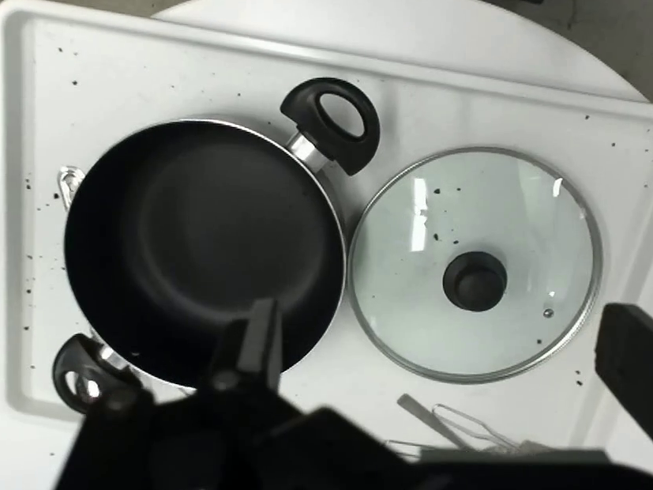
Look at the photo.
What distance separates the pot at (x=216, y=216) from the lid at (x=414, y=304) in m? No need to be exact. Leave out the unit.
0.23
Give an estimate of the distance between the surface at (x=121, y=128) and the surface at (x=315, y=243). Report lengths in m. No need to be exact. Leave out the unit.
0.23
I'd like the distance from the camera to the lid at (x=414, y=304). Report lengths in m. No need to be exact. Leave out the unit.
0.60
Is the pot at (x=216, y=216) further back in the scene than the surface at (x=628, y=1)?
No.
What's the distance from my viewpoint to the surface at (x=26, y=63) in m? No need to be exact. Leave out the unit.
0.58
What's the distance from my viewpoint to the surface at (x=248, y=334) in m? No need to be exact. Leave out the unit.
0.14
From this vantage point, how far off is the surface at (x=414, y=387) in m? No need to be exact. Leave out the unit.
0.64
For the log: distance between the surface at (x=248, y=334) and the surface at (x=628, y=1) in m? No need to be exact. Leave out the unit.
1.33
